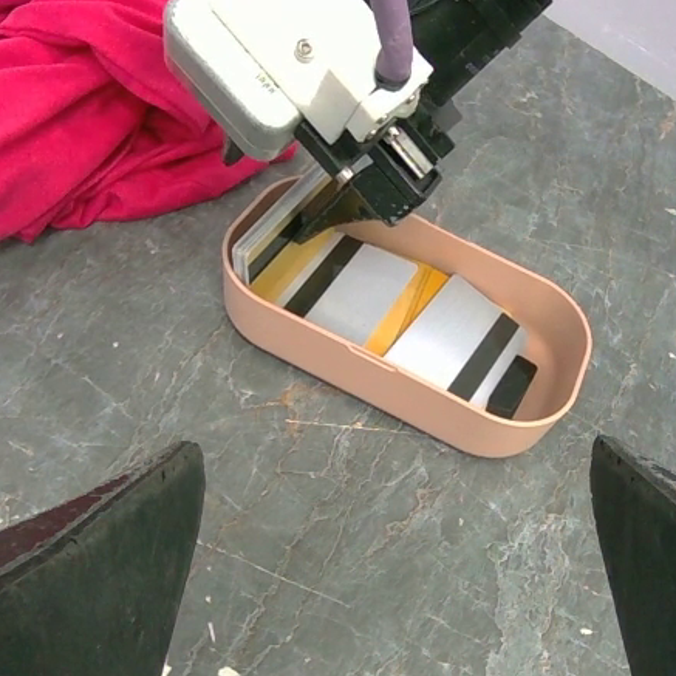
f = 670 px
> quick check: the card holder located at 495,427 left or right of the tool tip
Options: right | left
right
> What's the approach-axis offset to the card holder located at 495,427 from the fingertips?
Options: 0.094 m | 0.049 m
0.094 m
